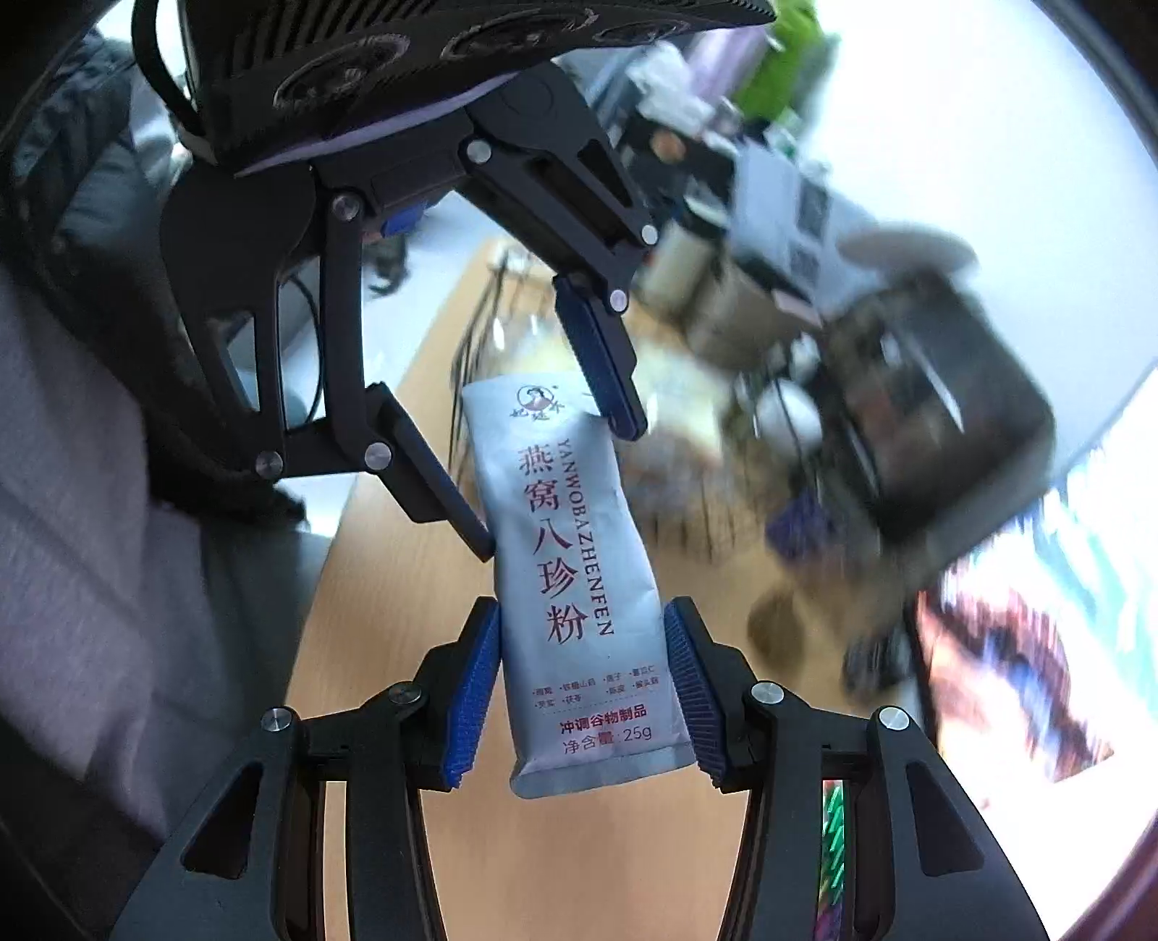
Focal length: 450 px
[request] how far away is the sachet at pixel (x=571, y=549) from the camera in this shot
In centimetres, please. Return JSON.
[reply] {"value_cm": 13.9}
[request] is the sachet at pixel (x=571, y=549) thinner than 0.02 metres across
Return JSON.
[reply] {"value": false}
